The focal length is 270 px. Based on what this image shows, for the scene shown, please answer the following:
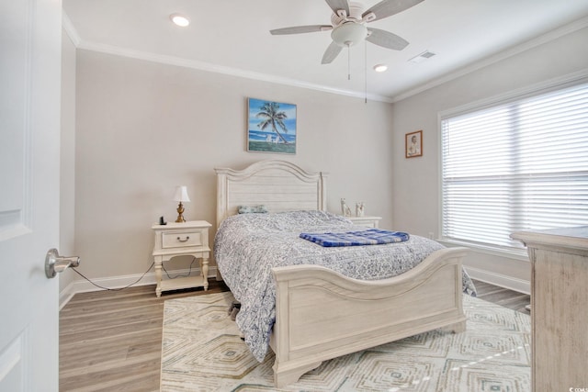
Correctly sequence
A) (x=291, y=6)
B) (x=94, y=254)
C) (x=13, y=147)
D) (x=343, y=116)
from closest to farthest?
1. (x=13, y=147)
2. (x=291, y=6)
3. (x=94, y=254)
4. (x=343, y=116)

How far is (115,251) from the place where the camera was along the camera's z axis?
10.1 feet

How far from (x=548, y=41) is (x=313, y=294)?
351 cm

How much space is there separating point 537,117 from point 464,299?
2091 millimetres

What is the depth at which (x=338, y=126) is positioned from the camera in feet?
14.3

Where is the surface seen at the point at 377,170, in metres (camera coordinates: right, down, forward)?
(1.42, -0.44, 4.69)

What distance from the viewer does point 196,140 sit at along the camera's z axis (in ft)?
11.3

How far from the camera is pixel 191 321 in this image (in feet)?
7.54

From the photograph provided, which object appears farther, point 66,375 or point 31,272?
point 66,375

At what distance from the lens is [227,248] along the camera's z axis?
2701 mm

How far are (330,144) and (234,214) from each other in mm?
1879

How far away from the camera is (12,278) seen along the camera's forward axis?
47cm

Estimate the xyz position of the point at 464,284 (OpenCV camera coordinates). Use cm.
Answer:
(134, 69, 216)

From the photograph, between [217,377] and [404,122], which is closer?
[217,377]

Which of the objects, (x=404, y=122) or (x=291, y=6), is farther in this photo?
(x=404, y=122)

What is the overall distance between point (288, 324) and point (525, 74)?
359 centimetres

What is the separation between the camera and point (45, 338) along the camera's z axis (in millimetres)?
601

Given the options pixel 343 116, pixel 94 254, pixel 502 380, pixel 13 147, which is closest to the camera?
pixel 13 147

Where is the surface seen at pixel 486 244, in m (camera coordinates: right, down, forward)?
(2.39, 0.61, 3.41)

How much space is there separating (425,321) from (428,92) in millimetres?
3460

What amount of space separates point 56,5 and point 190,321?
2.25 m

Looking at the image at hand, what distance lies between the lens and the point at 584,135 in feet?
8.51

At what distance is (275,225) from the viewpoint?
294cm
